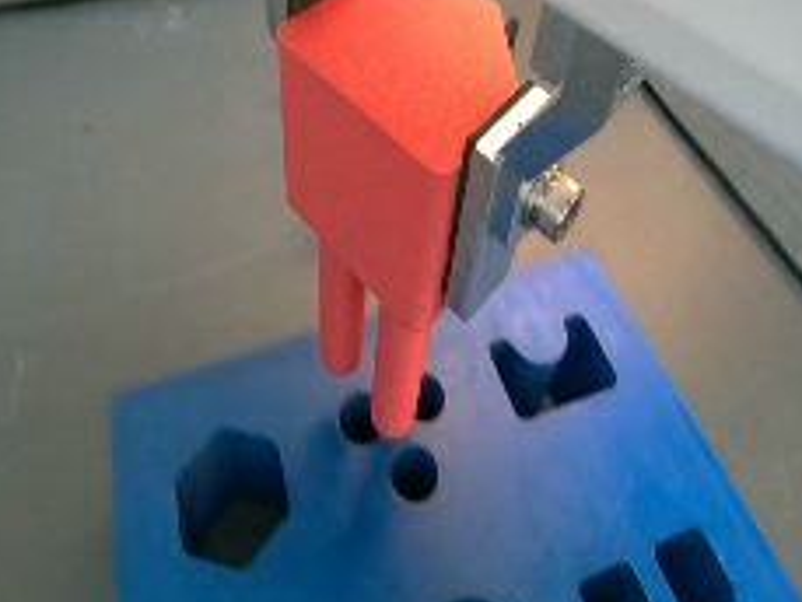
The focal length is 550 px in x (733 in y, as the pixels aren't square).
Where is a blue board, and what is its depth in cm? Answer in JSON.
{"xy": [551, 516], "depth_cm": 20.4}
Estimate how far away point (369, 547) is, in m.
0.195
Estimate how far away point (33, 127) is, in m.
0.370
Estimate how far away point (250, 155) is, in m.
0.369
